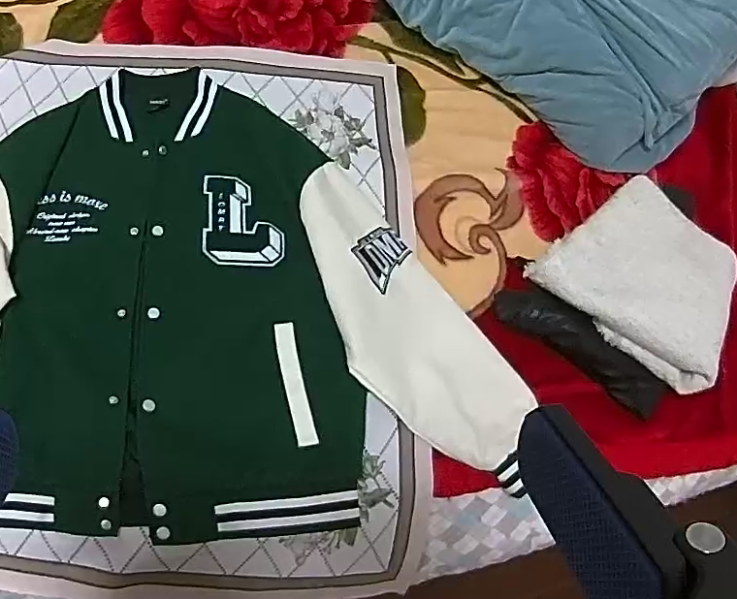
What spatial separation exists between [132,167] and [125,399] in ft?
1.016

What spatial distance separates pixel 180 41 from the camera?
32.86 inches

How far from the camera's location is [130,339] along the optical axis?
2.070 feet

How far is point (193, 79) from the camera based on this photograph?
79.3 centimetres

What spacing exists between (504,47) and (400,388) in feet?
1.822

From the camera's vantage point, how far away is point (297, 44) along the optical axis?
0.881m

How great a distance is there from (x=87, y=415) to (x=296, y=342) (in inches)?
9.61

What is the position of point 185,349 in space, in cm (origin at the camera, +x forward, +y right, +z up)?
(64.0, -19.9, -5.7)

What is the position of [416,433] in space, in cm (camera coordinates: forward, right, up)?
(66.2, 5.6, -15.0)

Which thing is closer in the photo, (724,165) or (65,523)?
(65,523)

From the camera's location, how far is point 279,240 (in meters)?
0.718

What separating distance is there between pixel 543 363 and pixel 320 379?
28.8 centimetres

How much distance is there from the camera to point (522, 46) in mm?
861

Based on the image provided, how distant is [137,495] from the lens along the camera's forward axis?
555 mm

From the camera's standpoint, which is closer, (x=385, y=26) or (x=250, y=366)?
(x=250, y=366)

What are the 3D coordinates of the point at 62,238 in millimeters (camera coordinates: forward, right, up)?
(658, -368, 68)

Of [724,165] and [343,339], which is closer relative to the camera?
[343,339]

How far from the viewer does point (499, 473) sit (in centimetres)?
64.4

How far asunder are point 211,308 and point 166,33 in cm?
47.5

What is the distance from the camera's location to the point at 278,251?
71.3cm

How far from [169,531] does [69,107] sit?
58.1 cm
